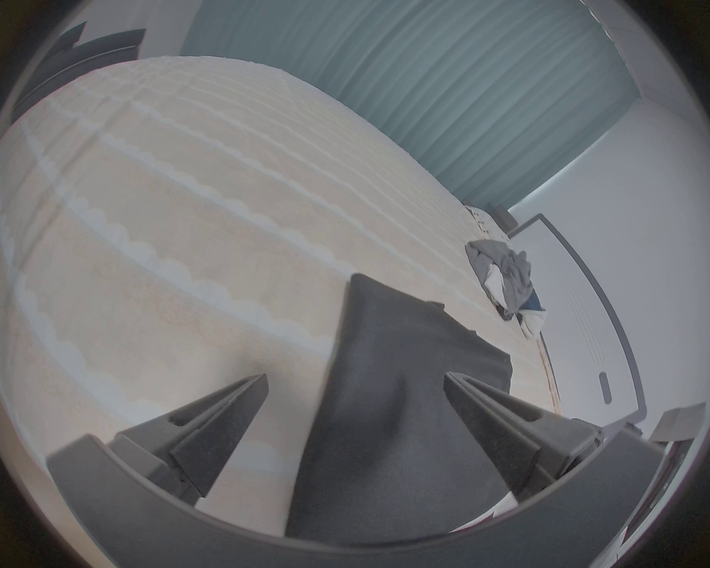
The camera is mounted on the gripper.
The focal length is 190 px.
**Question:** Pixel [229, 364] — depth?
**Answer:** 3.5 inches.

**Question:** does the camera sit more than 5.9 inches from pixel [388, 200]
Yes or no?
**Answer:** Yes.

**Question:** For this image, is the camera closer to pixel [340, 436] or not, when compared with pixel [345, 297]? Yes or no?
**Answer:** Yes.

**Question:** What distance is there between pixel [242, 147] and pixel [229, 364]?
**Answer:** 9.3 inches.

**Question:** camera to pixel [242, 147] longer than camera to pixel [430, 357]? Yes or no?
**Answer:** Yes.

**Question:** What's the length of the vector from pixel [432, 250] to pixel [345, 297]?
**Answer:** 9.5 inches.

